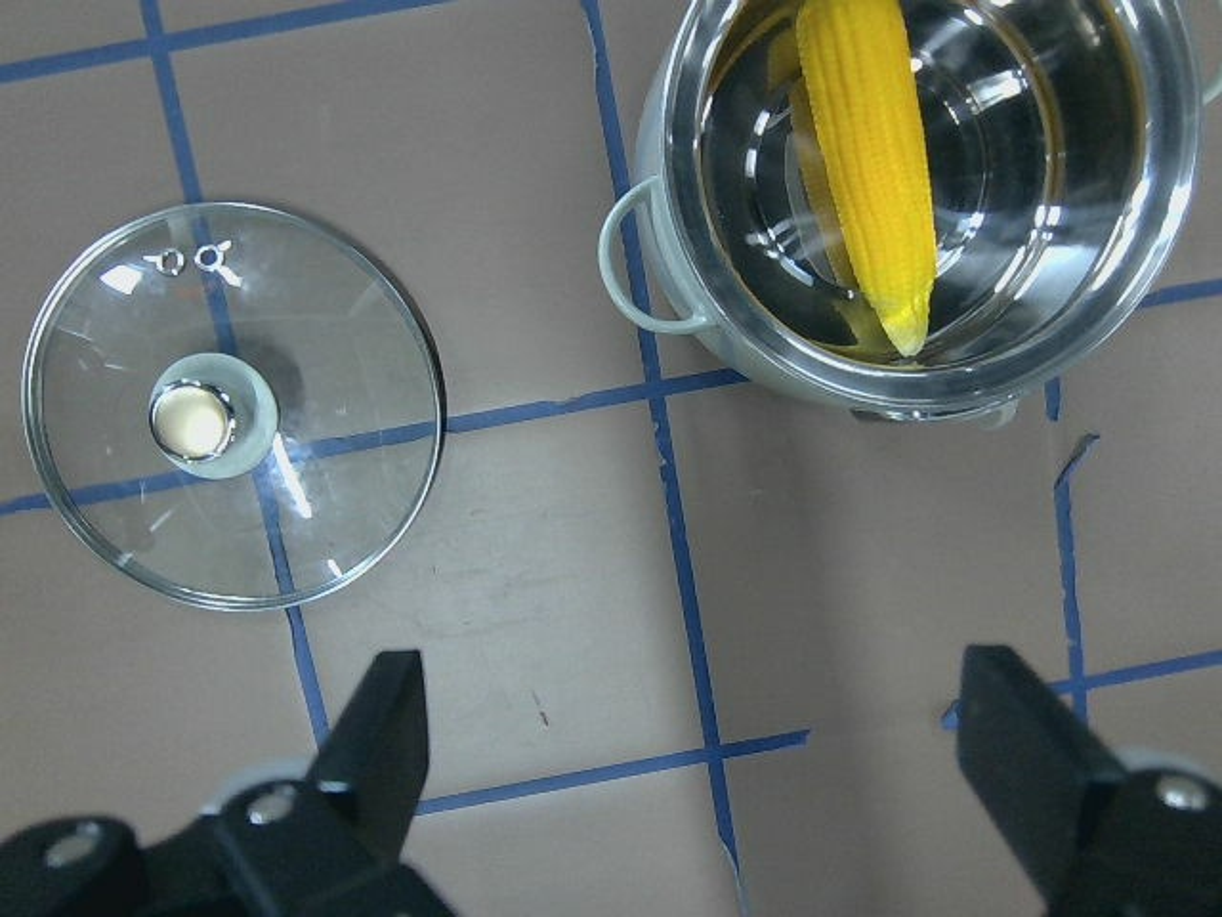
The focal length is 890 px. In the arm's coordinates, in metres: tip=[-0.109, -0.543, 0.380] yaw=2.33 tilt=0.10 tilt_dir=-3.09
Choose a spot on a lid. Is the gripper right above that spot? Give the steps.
Lid: pixel (231, 396)
Spot straight below the gripper: (620, 437)
Error right in the image ~ -0.206 m
Error up in the image ~ 0.031 m
Image right, in the arm's axes = (cos(yaw), sin(yaw)) = (cos(2.33), sin(2.33)) = (-0.688, 0.725)
Image up, in the arm's axes = (-sin(yaw), cos(yaw)) = (-0.725, -0.688)
Move = error right * image right + error up * image up = -0.206 * (-0.688, 0.725) + 0.031 * (-0.725, -0.688) = (0.119, -0.171) m
Target = tip + move = (-0.109, -0.543) + (0.119, -0.171) = (0.010, -0.714) m
Distance to move = sqrt(0.119**2 + (-0.171)**2) = 0.208 m
Lined up (within 0.02 m)? 0.208 >= 0.02, so no
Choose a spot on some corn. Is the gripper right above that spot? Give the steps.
Corn: pixel (860, 81)
Spot straight below the gripper: (620, 437)
Error right in the image ~ 0.110 m
Error up in the image ~ 0.175 m
Image right, in the arm's axes = (cos(yaw), sin(yaw)) = (cos(2.33), sin(2.33)) = (-0.688, 0.725)
Image up, in the arm's axes = (-sin(yaw), cos(yaw)) = (-0.725, -0.688)
Move = error right * image right + error up * image up = 0.110 * (-0.688, 0.725) + 0.175 * (-0.725, -0.688) = (-0.203, -0.041) m
Target = tip + move = (-0.109, -0.543) + (-0.203, -0.041) = (-0.312, -0.584) m
Distance to move = sqrt((-0.203)**2 + (-0.041)**2) = 0.207 m
Lined up (within 0.02 m)? 0.207 >= 0.02, so no
